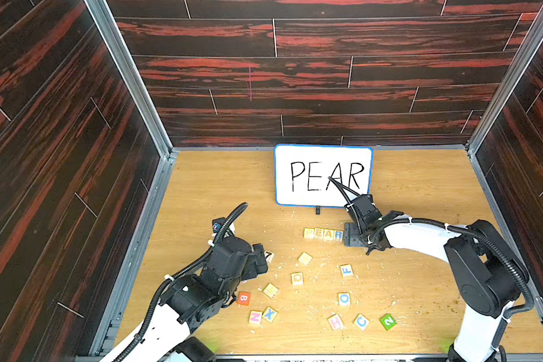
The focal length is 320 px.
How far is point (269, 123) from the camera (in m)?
1.14
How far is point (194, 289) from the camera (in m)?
0.55
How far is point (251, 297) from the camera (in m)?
0.87
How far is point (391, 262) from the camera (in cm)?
93.2
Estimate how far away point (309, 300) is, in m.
0.87
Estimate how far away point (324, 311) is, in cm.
84.8
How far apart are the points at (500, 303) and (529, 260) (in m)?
0.60
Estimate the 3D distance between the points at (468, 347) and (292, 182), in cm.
61.1
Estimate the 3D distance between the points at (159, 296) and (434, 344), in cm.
66.2
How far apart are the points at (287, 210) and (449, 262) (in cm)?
60.7
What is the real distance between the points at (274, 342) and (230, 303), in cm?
25.6
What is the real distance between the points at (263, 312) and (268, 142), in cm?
63.3
